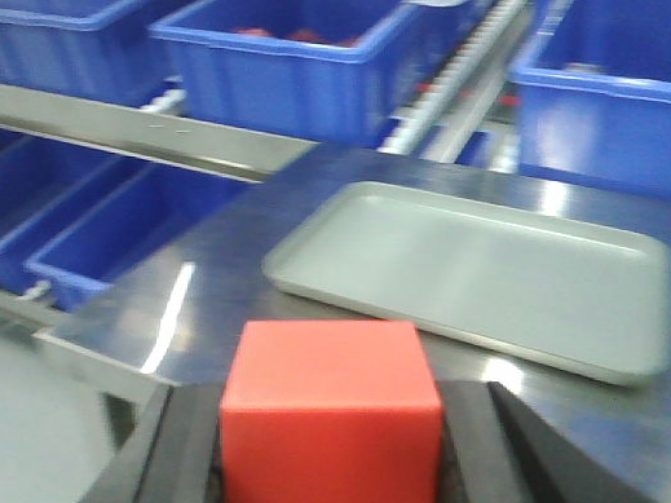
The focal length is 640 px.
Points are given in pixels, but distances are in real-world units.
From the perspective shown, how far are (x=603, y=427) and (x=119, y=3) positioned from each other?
39.81 inches

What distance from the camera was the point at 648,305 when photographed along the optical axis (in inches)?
23.96

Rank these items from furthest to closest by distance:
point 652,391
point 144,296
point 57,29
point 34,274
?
point 34,274 → point 57,29 → point 144,296 → point 652,391

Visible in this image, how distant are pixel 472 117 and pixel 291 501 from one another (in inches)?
38.85

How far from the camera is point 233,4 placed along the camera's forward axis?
3.823 feet

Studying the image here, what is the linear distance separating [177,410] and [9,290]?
5.420 ft

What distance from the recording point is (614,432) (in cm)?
47.9

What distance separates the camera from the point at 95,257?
1571 millimetres

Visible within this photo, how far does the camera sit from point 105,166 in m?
1.651

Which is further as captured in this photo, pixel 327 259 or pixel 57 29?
pixel 57 29

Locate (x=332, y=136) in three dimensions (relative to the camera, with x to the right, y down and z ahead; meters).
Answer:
(-0.004, -0.174, 0.976)

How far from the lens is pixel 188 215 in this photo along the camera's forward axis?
5.828 feet

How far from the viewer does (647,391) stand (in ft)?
1.691

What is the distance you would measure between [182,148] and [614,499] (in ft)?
3.572

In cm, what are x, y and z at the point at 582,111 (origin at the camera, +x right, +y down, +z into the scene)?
(30.0, -17.0, 79.6)

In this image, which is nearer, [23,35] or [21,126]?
[23,35]

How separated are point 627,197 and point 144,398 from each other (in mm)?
608

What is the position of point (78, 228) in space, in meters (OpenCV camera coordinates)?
(-0.601, -0.054, 1.511)

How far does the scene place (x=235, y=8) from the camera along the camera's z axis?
1.175 m

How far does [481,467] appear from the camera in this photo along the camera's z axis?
0.300 ft

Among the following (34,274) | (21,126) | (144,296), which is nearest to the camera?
(144,296)

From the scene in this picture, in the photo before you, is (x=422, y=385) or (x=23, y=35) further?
(x=23, y=35)

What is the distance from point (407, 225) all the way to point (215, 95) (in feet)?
1.476
